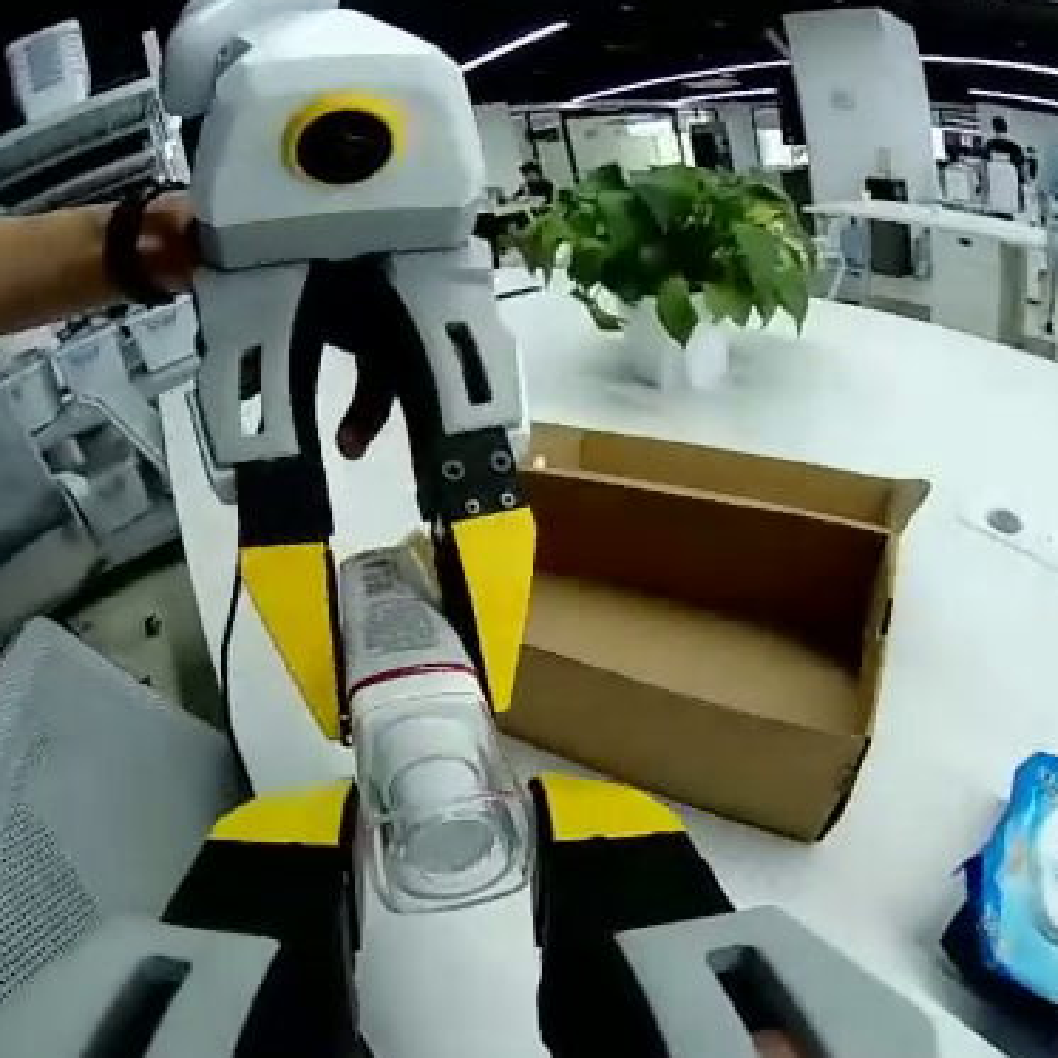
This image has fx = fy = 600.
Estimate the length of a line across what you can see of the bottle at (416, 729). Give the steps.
Real span ≈ 2.6 cm
Edge pixels: (352, 734), (491, 724)
Span in pixels = √((491 − 352)² + (734 − 724)²) = 139 px
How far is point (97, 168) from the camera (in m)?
2.343
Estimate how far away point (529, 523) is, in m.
0.140
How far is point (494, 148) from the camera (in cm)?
535.1
